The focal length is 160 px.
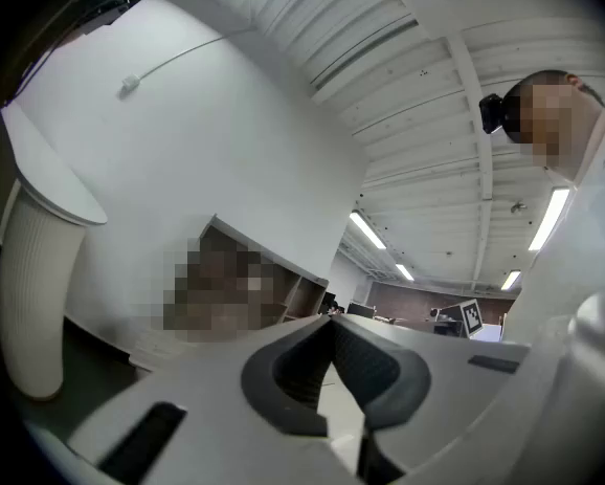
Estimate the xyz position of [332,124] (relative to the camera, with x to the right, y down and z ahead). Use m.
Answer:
(0.268, -1.186, 1.320)

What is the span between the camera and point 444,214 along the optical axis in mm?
1722

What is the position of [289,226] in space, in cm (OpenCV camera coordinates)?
(-9.3, -11.1, 111.3)

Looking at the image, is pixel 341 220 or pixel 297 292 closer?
pixel 297 292

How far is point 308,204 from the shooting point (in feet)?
3.920

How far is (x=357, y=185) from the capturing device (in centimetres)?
153.7

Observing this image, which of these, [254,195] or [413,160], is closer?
[254,195]

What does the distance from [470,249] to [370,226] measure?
81.12 inches

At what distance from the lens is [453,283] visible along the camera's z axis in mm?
3125

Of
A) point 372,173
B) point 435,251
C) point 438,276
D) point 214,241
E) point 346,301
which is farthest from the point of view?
point 346,301

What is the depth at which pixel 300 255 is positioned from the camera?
3.826 feet

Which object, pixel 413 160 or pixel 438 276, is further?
pixel 438 276

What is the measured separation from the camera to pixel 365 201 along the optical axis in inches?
96.46

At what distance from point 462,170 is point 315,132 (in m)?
1.620

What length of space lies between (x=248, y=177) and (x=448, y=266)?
4.231 metres

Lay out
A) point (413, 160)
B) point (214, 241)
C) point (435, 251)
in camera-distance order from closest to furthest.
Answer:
point (214, 241), point (413, 160), point (435, 251)

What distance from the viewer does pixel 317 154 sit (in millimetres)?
1233

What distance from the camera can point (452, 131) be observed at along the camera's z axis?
2.790ft

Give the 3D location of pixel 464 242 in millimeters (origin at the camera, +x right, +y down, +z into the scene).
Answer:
(2766, 30, 1889)

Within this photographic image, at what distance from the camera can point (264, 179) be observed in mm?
996

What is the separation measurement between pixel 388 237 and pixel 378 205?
0.991 meters

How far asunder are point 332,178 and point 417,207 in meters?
1.564

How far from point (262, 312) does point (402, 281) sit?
5.186 meters
